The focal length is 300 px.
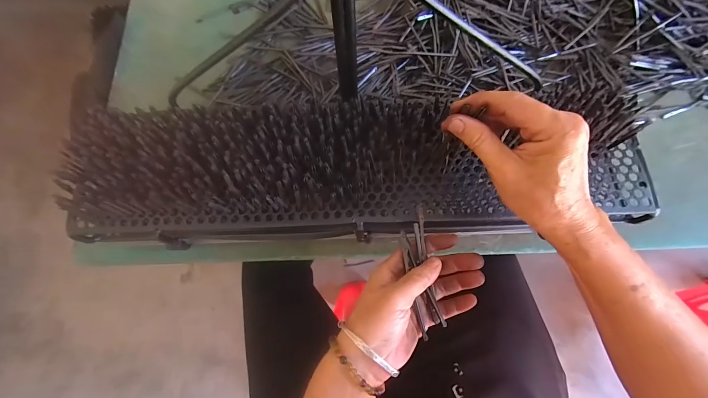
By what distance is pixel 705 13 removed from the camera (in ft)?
1.390

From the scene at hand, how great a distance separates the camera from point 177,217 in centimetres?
30.7

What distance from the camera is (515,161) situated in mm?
217

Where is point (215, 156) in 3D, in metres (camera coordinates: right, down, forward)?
(-0.138, -0.043, 0.296)

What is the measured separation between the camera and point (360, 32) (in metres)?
0.471

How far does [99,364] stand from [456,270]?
1.089 m

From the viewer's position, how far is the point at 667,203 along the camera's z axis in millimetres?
393

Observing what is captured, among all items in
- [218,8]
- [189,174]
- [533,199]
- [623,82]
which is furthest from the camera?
[218,8]

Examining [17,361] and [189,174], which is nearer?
[189,174]

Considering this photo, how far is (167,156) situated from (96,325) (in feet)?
3.627

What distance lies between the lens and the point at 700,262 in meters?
0.905

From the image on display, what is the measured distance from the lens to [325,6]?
1.639ft

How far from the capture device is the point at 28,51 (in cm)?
96.0

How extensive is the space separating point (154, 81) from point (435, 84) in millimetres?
435

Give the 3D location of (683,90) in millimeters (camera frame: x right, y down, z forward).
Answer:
(472, -155, 427)

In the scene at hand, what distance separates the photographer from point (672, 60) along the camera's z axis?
1.398 ft

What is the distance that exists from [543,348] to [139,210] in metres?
0.511

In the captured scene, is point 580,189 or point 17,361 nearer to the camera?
point 580,189

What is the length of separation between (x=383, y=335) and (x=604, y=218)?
19.1 centimetres

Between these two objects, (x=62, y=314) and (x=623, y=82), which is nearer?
(x=623, y=82)

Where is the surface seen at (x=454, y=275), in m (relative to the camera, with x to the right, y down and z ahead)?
(0.096, 0.074, 0.284)

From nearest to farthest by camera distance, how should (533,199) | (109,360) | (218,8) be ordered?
(533,199) → (218,8) → (109,360)

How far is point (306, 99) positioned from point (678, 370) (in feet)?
1.476
